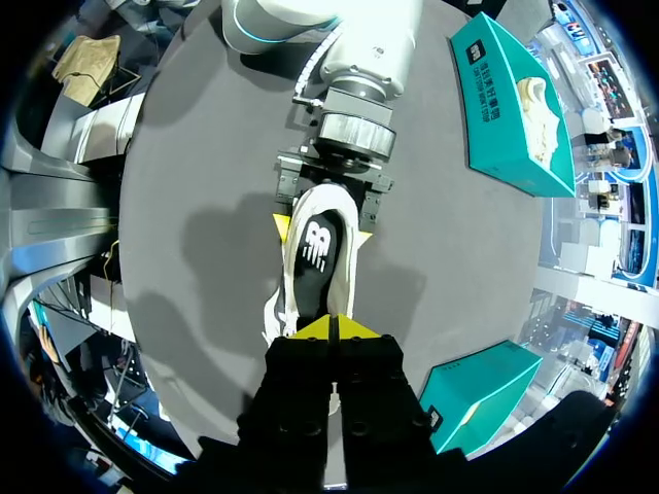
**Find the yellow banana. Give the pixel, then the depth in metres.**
No yellow banana visible.

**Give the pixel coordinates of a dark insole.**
317,252

